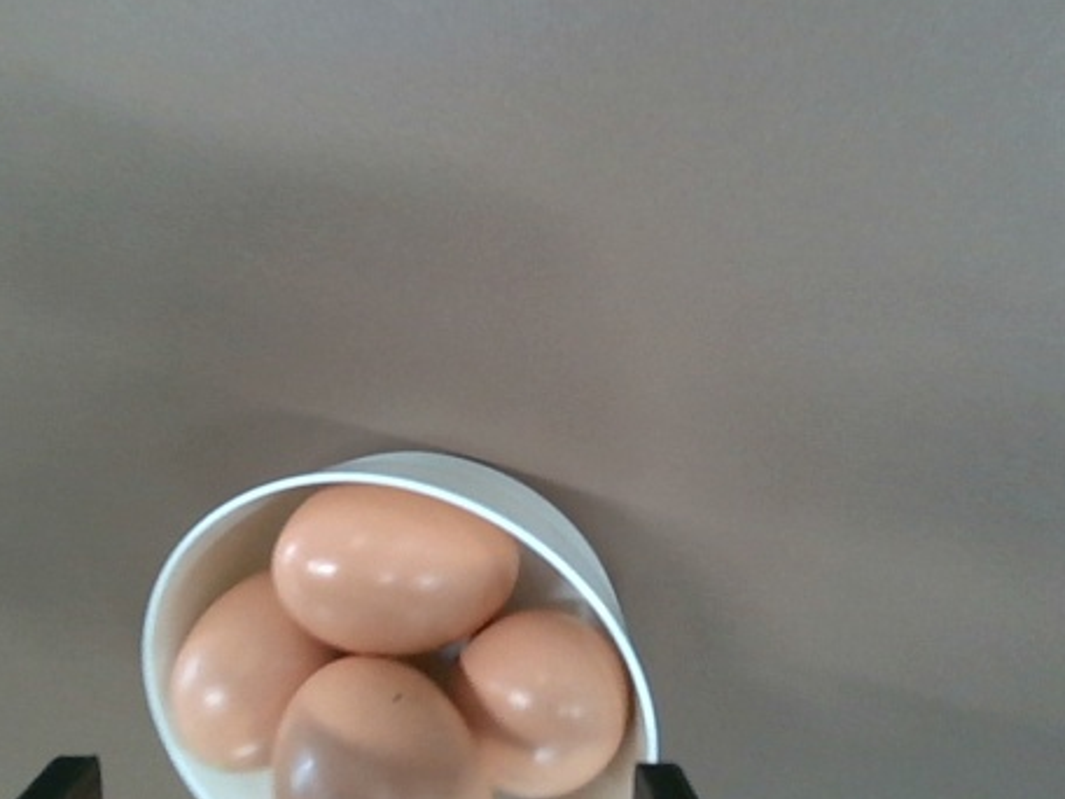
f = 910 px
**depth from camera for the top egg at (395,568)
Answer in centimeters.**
18.5cm

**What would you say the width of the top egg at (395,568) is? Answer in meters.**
0.036m

